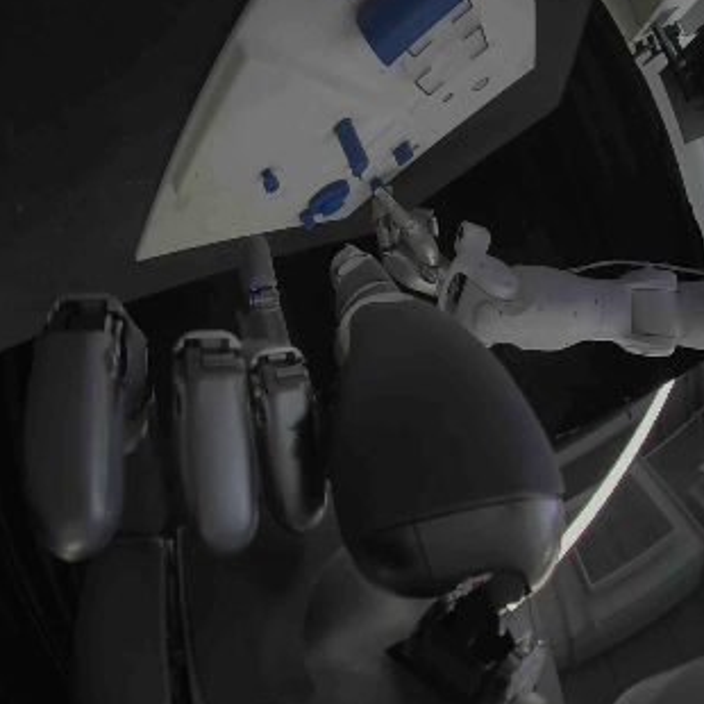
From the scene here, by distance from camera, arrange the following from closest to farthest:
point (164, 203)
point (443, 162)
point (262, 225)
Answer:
point (164, 203) → point (262, 225) → point (443, 162)

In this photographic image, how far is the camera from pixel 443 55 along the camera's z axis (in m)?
0.19

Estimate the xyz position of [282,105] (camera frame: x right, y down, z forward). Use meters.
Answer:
(-0.045, -0.130, 0.171)

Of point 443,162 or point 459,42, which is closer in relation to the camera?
point 459,42

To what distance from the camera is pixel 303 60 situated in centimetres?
15.5

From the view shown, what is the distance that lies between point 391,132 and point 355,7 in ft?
0.60

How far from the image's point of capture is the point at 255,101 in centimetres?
15.4

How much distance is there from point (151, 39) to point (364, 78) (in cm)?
16.0

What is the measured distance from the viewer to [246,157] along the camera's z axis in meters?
0.20

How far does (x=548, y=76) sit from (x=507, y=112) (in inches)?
3.73

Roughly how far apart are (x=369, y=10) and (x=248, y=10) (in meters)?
0.07

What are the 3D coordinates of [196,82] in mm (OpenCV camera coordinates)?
(-93, -128, 137)

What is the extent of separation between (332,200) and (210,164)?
0.720 feet

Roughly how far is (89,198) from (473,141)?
2.005ft

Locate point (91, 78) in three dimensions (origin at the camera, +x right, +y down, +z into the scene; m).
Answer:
(-0.130, -0.106, 0.090)

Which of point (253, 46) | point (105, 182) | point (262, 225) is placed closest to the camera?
point (253, 46)

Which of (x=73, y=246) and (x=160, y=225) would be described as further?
(x=160, y=225)

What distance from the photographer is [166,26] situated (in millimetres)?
95

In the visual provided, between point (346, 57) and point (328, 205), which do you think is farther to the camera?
point (328, 205)

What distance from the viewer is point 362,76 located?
0.644ft

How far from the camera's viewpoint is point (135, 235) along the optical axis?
9.06 inches

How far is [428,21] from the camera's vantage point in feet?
0.43

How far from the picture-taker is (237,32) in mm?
116
